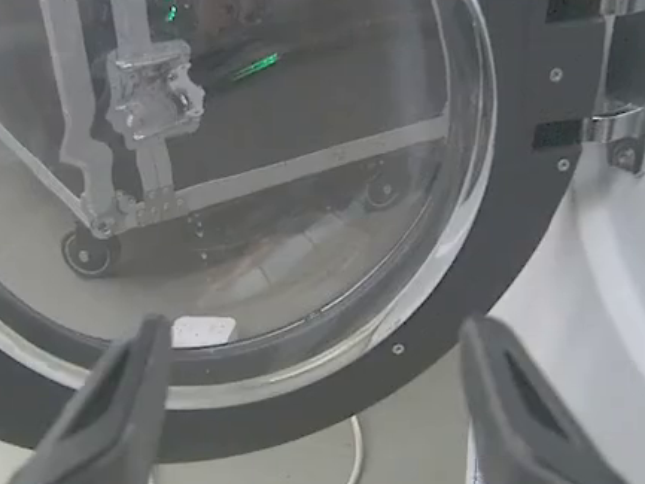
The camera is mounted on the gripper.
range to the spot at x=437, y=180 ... 15 inches.
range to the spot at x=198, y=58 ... 14 inches.
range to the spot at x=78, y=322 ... 15 inches.
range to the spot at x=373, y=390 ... 19 inches.
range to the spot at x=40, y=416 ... 16 inches.
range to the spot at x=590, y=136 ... 18 inches.
